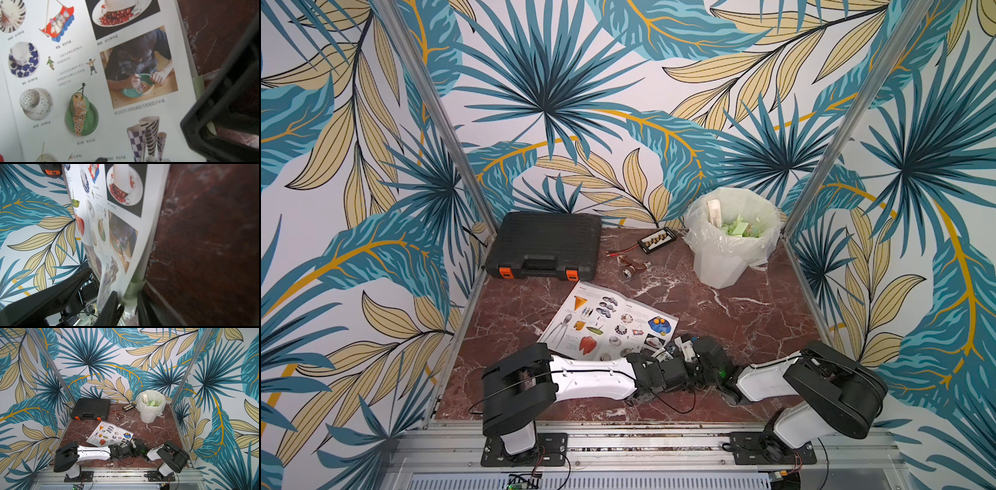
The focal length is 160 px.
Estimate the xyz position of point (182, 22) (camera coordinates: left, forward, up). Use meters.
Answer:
(-0.037, 0.106, 0.038)

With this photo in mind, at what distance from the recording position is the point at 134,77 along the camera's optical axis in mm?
125

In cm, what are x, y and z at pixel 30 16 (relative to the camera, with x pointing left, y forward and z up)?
(8.8, 16.4, 5.6)

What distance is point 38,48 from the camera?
0.163m

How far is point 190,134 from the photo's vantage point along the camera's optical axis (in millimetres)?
83

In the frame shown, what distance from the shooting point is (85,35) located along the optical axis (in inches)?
5.53

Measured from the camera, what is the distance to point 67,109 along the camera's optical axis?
0.156 m

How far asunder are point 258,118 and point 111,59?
10.3 cm

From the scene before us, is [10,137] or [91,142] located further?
[10,137]

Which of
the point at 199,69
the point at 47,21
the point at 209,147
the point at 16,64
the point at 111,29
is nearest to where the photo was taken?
the point at 209,147

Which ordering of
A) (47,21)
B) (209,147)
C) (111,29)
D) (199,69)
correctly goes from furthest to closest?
(47,21) → (111,29) → (199,69) → (209,147)

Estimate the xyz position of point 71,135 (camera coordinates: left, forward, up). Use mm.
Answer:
(49, 157, -45)

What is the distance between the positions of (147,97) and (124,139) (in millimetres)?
37

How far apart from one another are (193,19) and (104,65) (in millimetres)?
75

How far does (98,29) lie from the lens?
0.135m

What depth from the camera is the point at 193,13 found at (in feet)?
0.337

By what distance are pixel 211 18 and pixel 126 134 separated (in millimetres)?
101

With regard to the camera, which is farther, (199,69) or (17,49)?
(17,49)

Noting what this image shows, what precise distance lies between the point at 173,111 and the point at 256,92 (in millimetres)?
54

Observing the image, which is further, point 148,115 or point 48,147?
point 48,147

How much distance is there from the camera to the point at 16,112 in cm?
18.6

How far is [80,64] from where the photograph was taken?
0.145 meters

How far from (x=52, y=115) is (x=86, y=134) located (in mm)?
39
